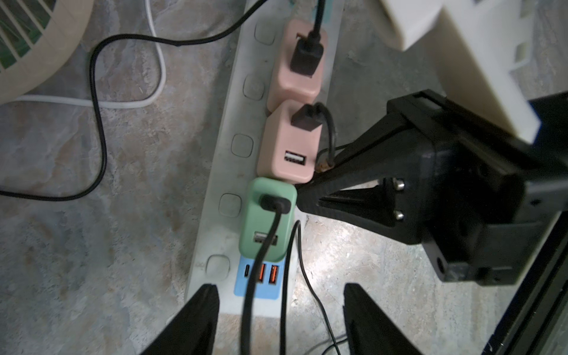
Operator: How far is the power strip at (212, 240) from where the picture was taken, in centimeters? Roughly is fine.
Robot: 14 cm
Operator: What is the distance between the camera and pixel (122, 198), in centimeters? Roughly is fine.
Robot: 16 cm
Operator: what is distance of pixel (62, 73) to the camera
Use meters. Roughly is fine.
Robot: 0.15 m
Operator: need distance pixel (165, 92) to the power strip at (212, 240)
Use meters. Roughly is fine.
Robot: 0.12 m
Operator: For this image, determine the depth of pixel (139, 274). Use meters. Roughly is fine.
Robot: 0.16 m
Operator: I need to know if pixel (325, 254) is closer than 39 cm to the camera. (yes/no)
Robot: yes
